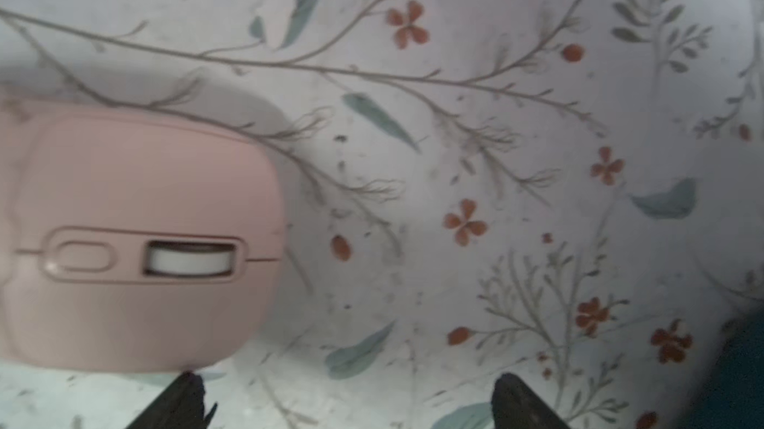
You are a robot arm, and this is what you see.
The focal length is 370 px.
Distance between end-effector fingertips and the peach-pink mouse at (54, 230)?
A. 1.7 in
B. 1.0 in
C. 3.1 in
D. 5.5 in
C.
